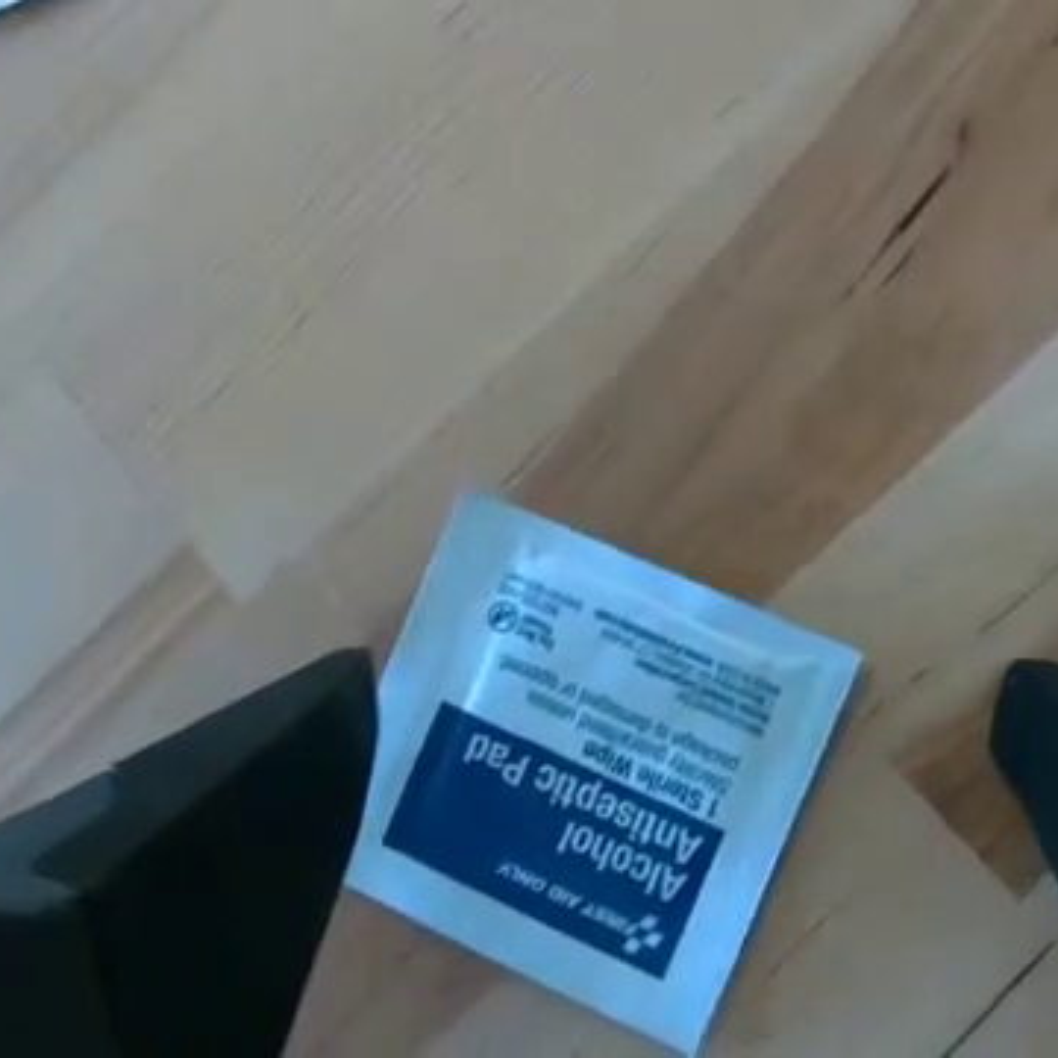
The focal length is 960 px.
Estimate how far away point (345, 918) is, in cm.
11.5
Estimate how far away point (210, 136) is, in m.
0.126
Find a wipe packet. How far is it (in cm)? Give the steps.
Position in the image: (612, 703)
Edge pixels: (499, 960), (664, 570)
Size in pixels = √((664 − 499)² + (960 − 570)²) = 423 px
Physical size ≈ 4.9 cm
Distance from the camera = focal length × physical size ÷ size in pixels = 960 × 4.9 ÷ 423 = 11.1 cm
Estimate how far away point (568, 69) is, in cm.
12.0
